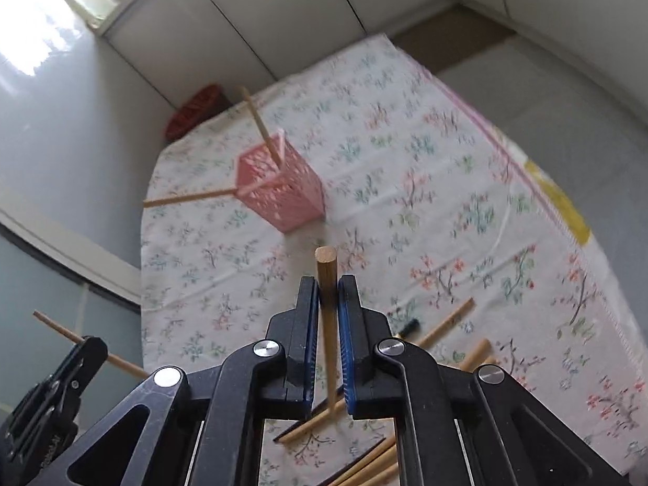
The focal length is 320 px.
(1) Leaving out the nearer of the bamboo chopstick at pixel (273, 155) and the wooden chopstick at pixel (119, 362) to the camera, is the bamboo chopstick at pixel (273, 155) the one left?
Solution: Yes
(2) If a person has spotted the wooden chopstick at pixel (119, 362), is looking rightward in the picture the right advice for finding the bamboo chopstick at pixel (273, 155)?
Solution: Yes
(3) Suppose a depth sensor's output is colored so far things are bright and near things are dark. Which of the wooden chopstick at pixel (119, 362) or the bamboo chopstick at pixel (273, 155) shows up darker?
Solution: The wooden chopstick
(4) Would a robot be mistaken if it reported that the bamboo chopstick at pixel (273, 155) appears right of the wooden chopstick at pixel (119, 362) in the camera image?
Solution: No
